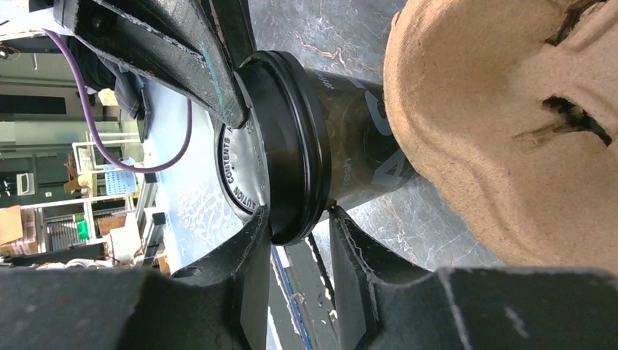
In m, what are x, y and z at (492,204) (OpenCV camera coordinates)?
(0.049, 0.008, 0.083)

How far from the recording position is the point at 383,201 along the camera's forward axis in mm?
211

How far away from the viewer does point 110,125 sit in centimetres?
475.9

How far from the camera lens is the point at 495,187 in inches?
3.27

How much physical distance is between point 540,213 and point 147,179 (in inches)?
31.66

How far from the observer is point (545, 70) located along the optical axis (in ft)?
0.338

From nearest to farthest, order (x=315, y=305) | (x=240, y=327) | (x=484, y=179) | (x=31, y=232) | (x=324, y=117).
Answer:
(x=240, y=327) → (x=484, y=179) → (x=324, y=117) → (x=315, y=305) → (x=31, y=232)

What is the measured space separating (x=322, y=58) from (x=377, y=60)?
0.187 feet

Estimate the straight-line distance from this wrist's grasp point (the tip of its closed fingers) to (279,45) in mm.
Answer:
199

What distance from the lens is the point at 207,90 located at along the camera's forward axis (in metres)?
0.148

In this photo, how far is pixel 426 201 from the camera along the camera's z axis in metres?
0.185

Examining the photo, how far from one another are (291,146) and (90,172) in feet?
12.704

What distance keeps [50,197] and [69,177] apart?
314mm

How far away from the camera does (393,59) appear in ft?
0.326

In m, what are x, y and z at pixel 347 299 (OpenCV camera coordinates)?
(0.011, 0.034, 0.086)

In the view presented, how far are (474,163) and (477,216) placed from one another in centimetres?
1.4

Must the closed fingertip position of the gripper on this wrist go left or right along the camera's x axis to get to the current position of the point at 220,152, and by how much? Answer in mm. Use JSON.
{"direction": "left", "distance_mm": 43}

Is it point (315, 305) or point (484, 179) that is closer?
point (484, 179)

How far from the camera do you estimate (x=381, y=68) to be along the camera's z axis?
0.661 ft

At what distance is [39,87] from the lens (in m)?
3.988

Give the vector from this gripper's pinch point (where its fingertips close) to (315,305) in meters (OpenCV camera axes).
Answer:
(0.009, 0.101, 0.136)

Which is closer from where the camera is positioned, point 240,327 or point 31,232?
point 240,327

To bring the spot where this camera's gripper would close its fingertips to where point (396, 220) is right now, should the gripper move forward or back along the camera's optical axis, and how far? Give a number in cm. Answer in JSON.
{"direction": "forward", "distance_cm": 5.5}

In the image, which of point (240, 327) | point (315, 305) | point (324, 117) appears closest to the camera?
point (240, 327)

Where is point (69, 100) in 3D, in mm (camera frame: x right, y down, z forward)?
(-3203, -1021, 4198)

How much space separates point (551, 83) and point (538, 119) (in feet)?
0.057

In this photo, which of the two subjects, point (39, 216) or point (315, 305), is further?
point (39, 216)
